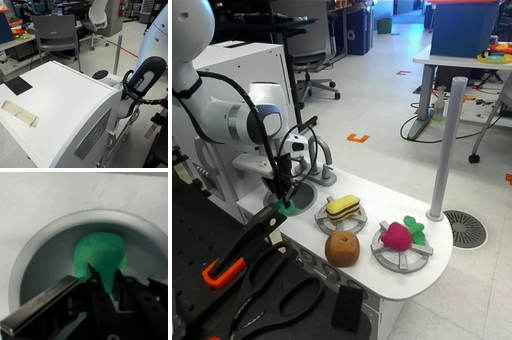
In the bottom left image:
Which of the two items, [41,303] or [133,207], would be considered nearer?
[41,303]

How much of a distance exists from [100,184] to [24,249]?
0.302 ft

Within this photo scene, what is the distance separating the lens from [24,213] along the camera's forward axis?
0.159 meters

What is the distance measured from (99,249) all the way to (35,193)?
0.079 m

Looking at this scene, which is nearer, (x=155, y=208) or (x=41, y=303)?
(x=41, y=303)

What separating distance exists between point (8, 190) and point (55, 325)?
12.8 centimetres

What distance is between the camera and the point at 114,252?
151 millimetres

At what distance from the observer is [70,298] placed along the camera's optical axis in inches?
4.33

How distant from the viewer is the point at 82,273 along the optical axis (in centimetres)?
15.7

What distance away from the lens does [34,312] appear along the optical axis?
90 mm

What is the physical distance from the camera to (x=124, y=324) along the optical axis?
0.085 metres

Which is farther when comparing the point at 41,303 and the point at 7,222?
the point at 7,222

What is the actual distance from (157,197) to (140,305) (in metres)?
0.105

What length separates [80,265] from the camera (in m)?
0.158

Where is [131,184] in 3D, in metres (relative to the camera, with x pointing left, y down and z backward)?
(-0.042, -0.064, -0.155)

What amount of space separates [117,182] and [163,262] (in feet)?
0.273

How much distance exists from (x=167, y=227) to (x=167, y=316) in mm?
99

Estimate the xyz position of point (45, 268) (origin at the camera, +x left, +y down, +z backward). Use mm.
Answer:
(37, 12, -165)

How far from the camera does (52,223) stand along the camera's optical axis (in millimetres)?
157

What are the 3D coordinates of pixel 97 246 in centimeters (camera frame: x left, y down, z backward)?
(-1.2, -0.9, -15.1)

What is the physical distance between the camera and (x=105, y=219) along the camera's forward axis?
0.157 meters
